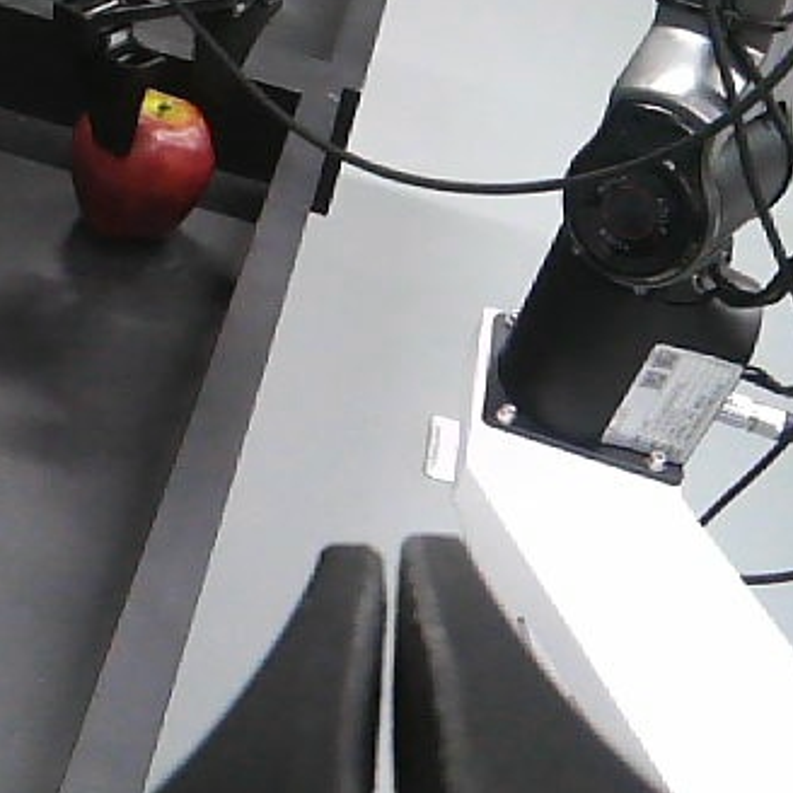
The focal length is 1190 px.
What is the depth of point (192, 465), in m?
0.478
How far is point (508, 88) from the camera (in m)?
2.551
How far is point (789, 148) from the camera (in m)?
0.476
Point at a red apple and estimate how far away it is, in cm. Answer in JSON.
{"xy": [134, 197], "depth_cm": 64.4}
